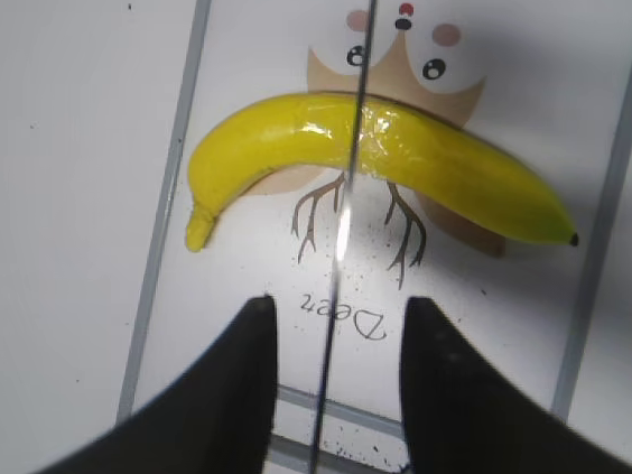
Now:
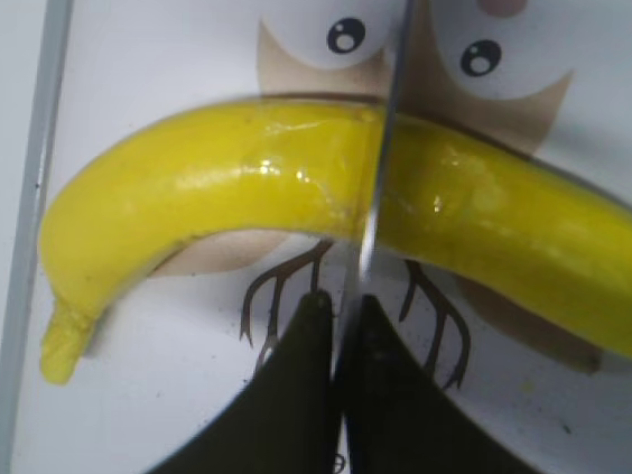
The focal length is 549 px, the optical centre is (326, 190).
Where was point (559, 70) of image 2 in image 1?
[480, 76]
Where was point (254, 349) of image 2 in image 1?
[299, 239]
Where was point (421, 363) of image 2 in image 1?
[397, 250]
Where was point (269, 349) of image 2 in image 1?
[308, 240]
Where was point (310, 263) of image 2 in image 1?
[334, 189]
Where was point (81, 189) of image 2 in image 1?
[211, 140]
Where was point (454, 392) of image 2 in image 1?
[416, 268]
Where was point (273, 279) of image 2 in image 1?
[312, 198]
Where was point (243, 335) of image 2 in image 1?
[293, 231]
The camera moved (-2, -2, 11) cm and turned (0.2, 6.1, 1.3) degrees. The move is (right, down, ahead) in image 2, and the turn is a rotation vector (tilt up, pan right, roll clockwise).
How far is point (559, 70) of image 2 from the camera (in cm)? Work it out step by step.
Same point in image 1: (480, 76)
Lens distortion: small
Without the rotation = (480, 76) rotated by (-0.2, -6.1, -1.3) degrees = (416, 78)
Shift in x = 416 - 559 = -143 px
Pixels from centre = 416 - 326 = 90 px
Depth = (focal length · move right - pixels from centre · move ahead) / shift = (549 · (-2) - 90 · 11) / (-143) = (-1098 - 990) / (-143) = -2088 / (-143) = 14.6 cm
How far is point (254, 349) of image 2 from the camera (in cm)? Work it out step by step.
Same point in image 1: (299, 239)
Lens distortion: small
Without the rotation = (299, 239) rotated by (-0.2, -6.1, -1.3) degrees = (241, 243)
Shift in y = 243 - 349 = -106 px
Pixels from centre = 243 - 190 = 53 px
Depth = (focal length · move down - pixels from centre · move ahead) / shift = (549 · (-2) - 53 · 11) / (-106) = (-1098 - 583) / (-106) = -1681 / (-106) = 15.9 cm
